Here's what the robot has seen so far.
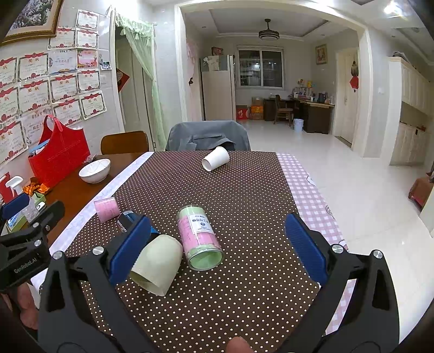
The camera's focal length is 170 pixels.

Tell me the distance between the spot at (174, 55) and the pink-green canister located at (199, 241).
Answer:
2.519 metres.
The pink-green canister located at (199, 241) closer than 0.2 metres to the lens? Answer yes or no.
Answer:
No.
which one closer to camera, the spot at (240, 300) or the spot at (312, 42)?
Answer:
The spot at (240, 300).
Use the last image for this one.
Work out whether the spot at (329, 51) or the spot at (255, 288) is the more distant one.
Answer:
The spot at (329, 51).
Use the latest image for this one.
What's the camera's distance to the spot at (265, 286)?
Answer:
0.248 metres.
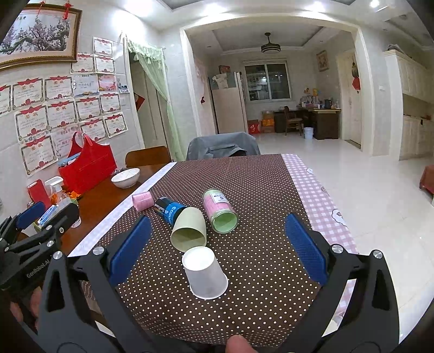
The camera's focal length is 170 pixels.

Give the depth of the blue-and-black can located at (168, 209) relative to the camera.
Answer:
0.417 metres.
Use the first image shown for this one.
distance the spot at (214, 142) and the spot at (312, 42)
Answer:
5.148 metres.
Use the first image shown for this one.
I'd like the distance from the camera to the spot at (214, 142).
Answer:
1.006 metres.
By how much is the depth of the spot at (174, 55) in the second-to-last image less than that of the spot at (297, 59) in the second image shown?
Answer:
2.004 metres.
